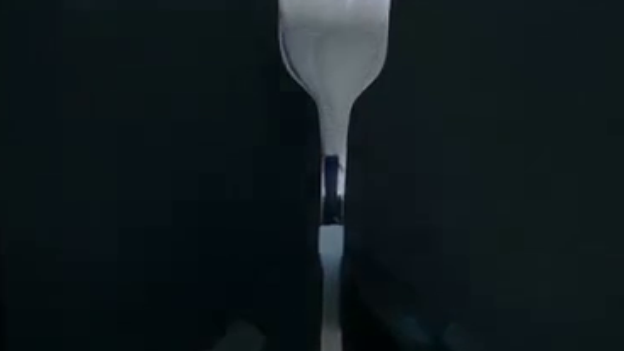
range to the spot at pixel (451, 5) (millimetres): 143
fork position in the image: (333, 27)
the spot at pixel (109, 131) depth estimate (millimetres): 129
